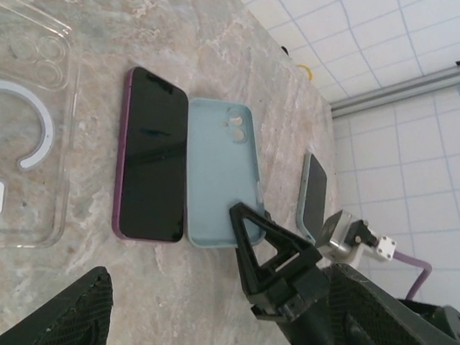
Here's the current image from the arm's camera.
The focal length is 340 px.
Would tapping the phone from the right move it closer to the middle of the image? Return JSON.
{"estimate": "no"}
Which side edge, left or right, would the phone leave the frame through if it took the shortest horizontal path out? Return JSON.
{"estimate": "left"}
